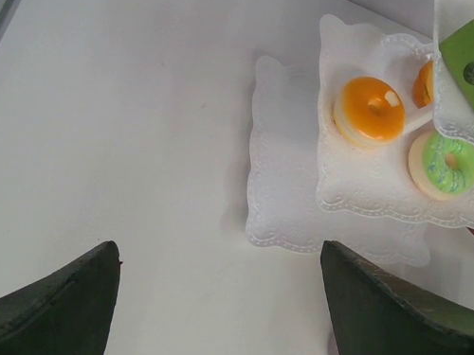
[request] Which of the green donut near (452, 181) or the orange donut near (369, 107) survives longer if the picture is cropped upward from its bottom?
1: the green donut 2: the orange donut
[reply] 2
[request] If a zoomed-in crop is centered on the orange donut near (369, 107) and I want it on the green donut near (452, 181) instead, which way do I slide the crop, left or right?
1: right 2: left
[reply] 1
[request] Is it accurate to tell a viewer of this photo that the green donut near (452, 181) sits on the right side of the orange donut near (369, 107)?
1: yes 2: no
[reply] 1
